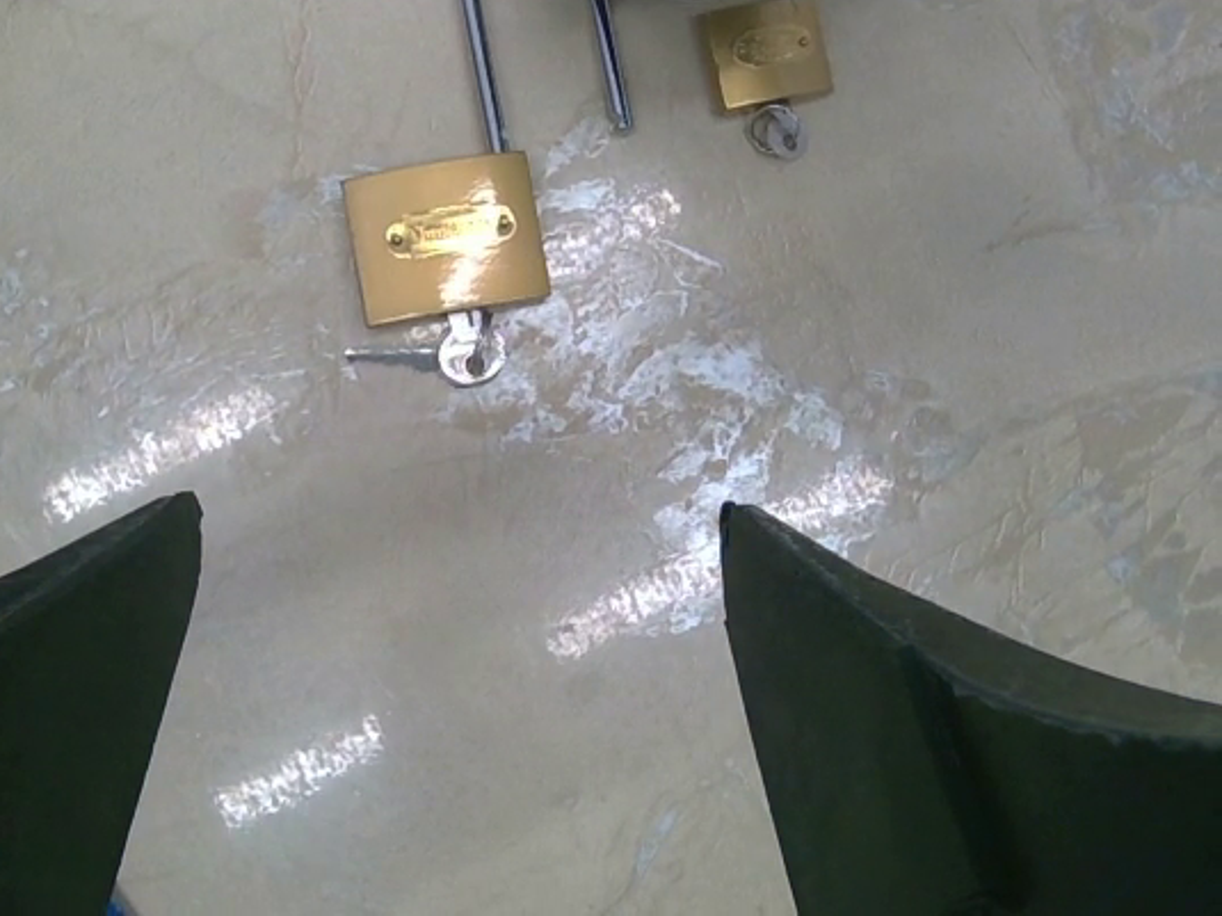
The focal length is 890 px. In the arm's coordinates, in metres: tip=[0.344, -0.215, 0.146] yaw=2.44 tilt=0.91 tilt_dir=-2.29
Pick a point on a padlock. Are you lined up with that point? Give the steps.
Padlock: pixel (441, 231)
Spot straight below the gripper: (465, 480)
Gap right in the picture ~ -0.007 m
Gap up in the picture ~ 0.074 m
Picture right, in the arm's axes = (cos(yaw), sin(yaw)) = (cos(2.44), sin(2.44)) = (-0.764, 0.645)
Picture up, in the arm's axes = (-sin(yaw), cos(yaw)) = (-0.645, -0.764)
Move = gap right * picture right + gap up * picture up = -0.007 * (-0.764, 0.645) + 0.074 * (-0.645, -0.764) = (-0.042, -0.061) m
Target = tip + move = (0.344, -0.215) + (-0.042, -0.061) = (0.302, -0.276) m
Distance to move = sqrt((-0.042)**2 + (-0.061)**2) = 0.074 m
Lined up (within 0.02 m)? 0.074 >= 0.02, so no
